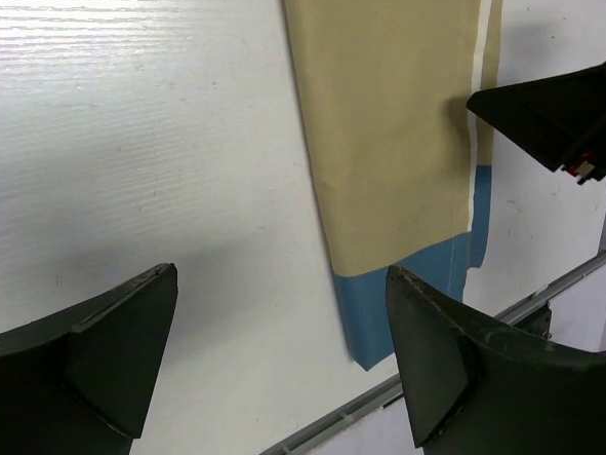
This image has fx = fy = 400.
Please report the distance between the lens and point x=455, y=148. The depth is 348 millimetres.
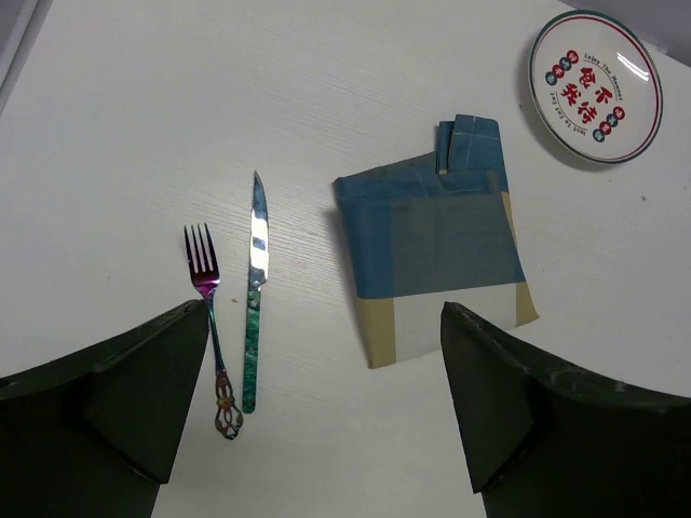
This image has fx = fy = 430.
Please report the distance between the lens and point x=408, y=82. The depth is 482 millimetres.
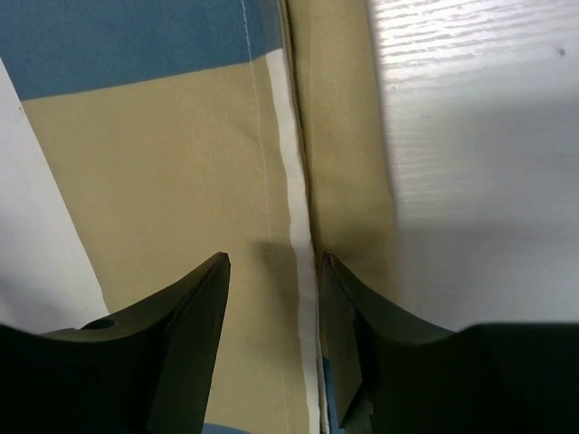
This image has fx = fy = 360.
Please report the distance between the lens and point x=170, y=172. The depth is 185 millimetres.
